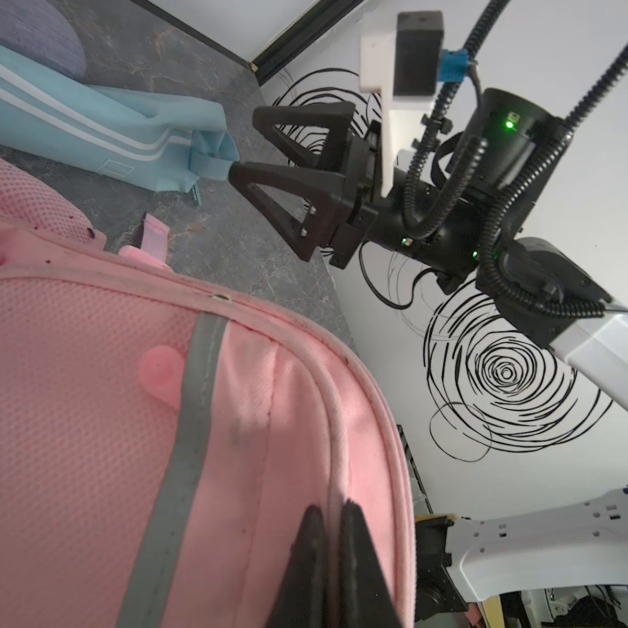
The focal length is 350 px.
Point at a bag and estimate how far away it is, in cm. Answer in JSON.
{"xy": [154, 140], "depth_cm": 30.2}
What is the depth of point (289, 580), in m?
0.066
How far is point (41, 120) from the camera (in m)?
0.245
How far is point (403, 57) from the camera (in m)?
0.186
